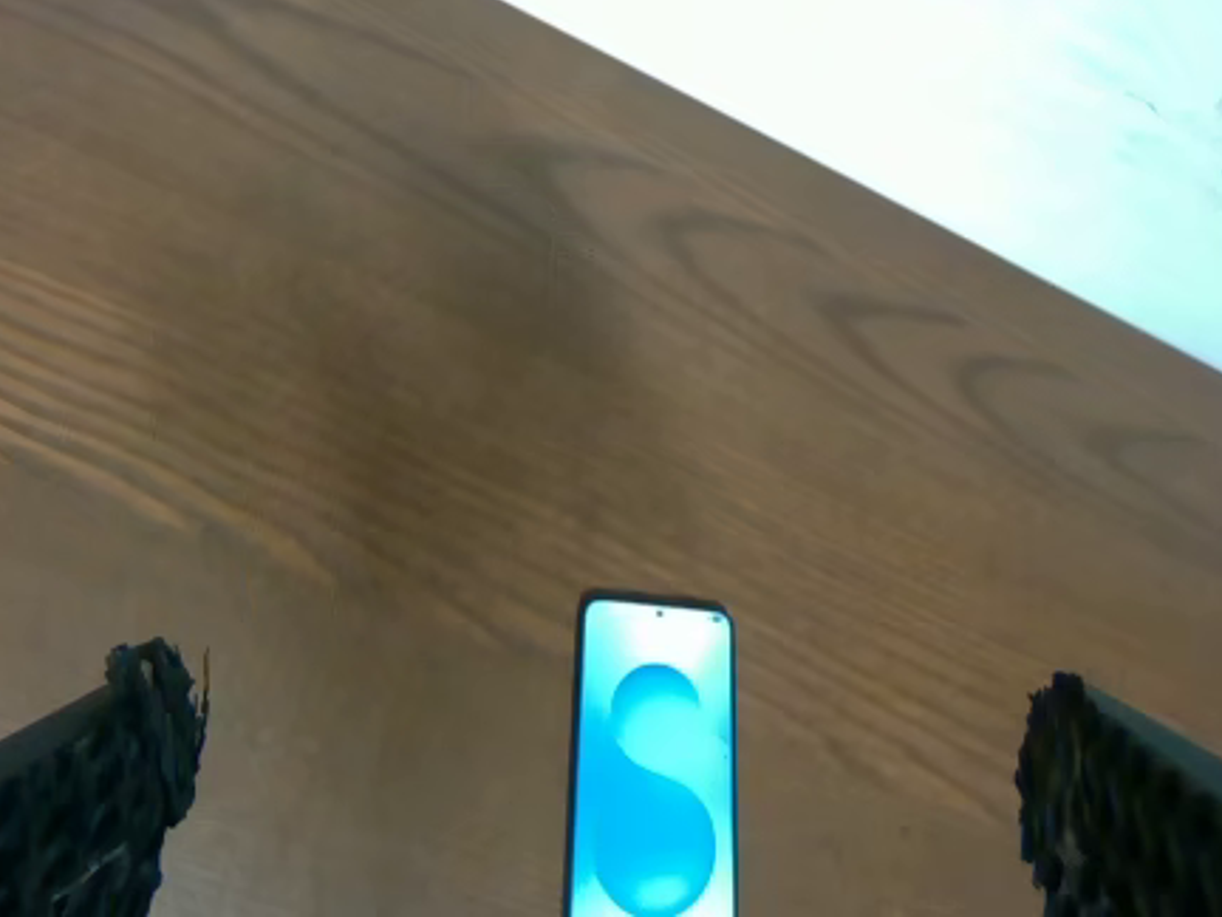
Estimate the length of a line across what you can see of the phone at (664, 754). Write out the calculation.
Real size ≈ 7.4 cm
Opposite edges: (572, 754), (734, 754)
Size in the image = 734 − 572 = 162 px
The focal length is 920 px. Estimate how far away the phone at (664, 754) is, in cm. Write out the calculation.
Depth = focal length × real size ÷ size in the image = 920 × 7.4 ÷ 162 = 42.0 cm
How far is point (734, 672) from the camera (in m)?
0.432
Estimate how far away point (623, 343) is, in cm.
48.2
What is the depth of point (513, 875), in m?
0.369
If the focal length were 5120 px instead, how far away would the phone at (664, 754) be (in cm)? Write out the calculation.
Depth = focal length × real size ÷ size in the image = 5120 × 7.4 ÷ 162 = 233.9 cm
